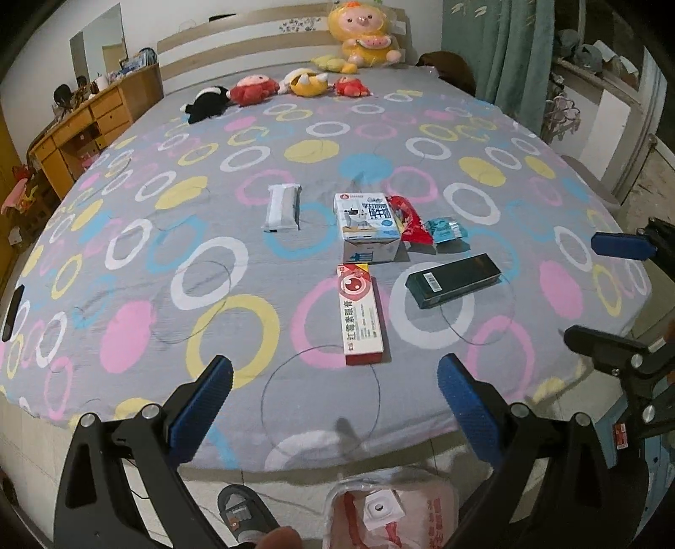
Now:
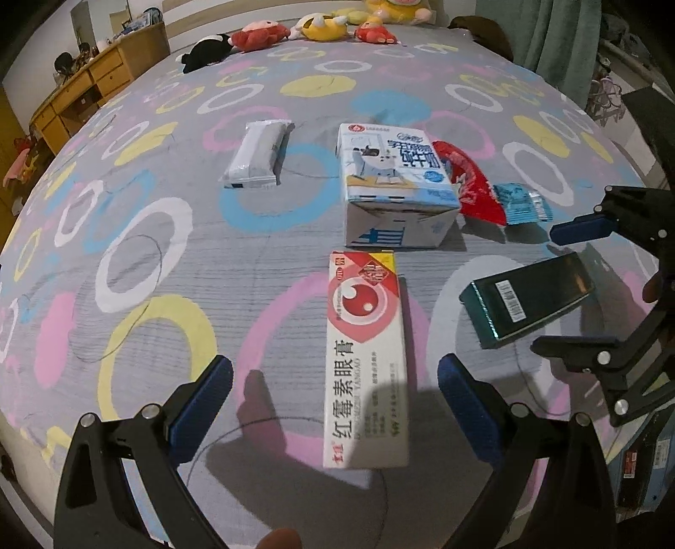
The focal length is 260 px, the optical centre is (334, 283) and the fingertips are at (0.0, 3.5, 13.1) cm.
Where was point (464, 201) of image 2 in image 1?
[405, 233]
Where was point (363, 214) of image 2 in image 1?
[351, 246]
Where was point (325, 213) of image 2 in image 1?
[331, 246]
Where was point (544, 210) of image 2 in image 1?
[460, 231]
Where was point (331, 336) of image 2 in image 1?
[342, 299]
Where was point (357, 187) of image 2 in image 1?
[347, 232]
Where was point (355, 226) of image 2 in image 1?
[348, 252]
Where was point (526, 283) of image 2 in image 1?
[443, 272]
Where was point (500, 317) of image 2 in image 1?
[426, 290]
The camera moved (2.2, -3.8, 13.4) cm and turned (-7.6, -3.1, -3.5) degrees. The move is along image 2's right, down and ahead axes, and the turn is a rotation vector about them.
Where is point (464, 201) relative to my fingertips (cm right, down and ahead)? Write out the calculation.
In image 1: (405, 233)
Lens distortion: too large to triangulate
Estimated depth: about 14.5 cm
Right of the camera: about 8.3 cm
Down from the camera: about -5.3 cm
Offset = (right, down, depth) - fingertips = (8.3, -5.3, 14.5) - (0.0, 3.5, 13.1) = (8.3, -8.8, 1.4) cm
Would closing now pinch that exact spot? no
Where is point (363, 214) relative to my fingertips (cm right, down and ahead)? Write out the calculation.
In image 1: (351, 246)
Lens distortion: small
With the camera's turn undone = (351, 246) rotated by (7.6, 3.1, 3.5) degrees = (369, 211)
Shift in x = 369 - 363 = 6 px, too small to triangulate
Estimated depth: about 13.3 cm
Right of the camera: about 1.5 cm
Down from the camera: about -3.7 cm
Offset = (right, down, depth) - fingertips = (1.5, -3.7, 13.3) - (0.0, 3.5, 13.1) = (1.5, -7.2, 0.2) cm
Would closing now pinch that exact spot? no
